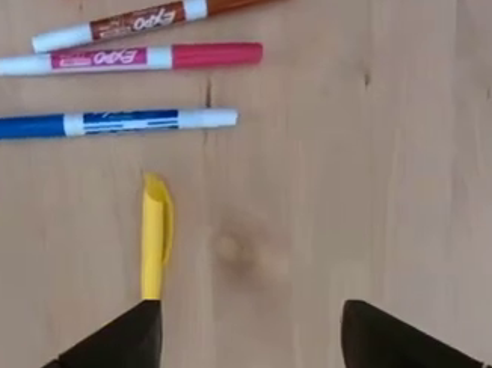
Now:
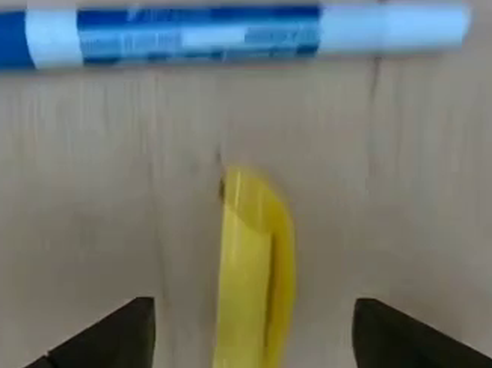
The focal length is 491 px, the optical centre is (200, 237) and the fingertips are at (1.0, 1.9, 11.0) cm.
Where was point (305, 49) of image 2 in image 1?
[173, 127]
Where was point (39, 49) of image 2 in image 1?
[68, 129]
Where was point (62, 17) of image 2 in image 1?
[77, 117]
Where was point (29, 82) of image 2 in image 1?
[64, 142]
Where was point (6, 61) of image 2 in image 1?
[54, 134]
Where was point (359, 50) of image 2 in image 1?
[196, 127]
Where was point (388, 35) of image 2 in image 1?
[204, 122]
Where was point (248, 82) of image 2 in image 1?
[152, 139]
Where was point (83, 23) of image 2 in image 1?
[85, 119]
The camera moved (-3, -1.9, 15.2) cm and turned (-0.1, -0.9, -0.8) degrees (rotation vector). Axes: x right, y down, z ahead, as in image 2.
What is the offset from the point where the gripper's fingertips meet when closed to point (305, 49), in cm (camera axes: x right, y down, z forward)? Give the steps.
Same point in image 1: (173, 127)
Lens distortion: small
Corrected for the turn = (173, 127) rotated by (0.1, 0.9, 0.8) degrees = (182, 126)
Disparity in x = 182 - 305 = -123 px
Pixels from centre = 182 - 200 = -18 px
Depth = (focal length · move right - pixels from centre · move ahead) / disparity = (491 · (-3) - (-18) · 15.2) / (-123) = (-1473 - (-273.6)) / (-123) = -1199.4 / (-123) = 9.8 cm
Right of the camera = (x - centre x) · depth / focal length = (305 - 200) · 9.8 / 491 = 2.1 cm
Down from the camera = (y - centre y) · depth / focal length = (49 - 237) · 9.8 / 491 = -3.8 cm
From the fingertips = (right, down, depth) - fingertips = (2.1, -3.8, 9.8) - (1.0, 1.9, 11.0) = (1.1, -5.7, -1.2) cm
Would the fingertips close on that exact spot? no
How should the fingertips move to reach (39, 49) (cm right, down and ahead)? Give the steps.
Same point in image 1: (68, 129)
Lens distortion: small
Corrected for the turn = (68, 129) rotated by (0.1, 0.9, 0.8) degrees = (78, 127)
Disparity in y = 127 - 49 = 78 px
Pixels from centre = 127 - 237 = -110 px
Depth = (focal length · move down - pixels from centre · move ahead) / disparity = (491 · (-1.9) - (-110) · 15.2) / 78 = (-932.9 - (-1672)) / 78 = 739.1 / 78 = 9.5 cm
Right of the camera = (x - centre x) · depth / focal length = (39 - 200) · 9.5 / 491 = -3.1 cm
Down from the camera = (y - centre y) · depth / focal length = (49 - 237) · 9.5 / 491 = -3.6 cm
From the fingertips = (right, down, depth) - fingertips = (-3.1, -3.6, 9.5) - (1.0, 1.9, 11.0) = (-4.1, -5.5, -1.5) cm
Would the fingertips close on that exact spot? no
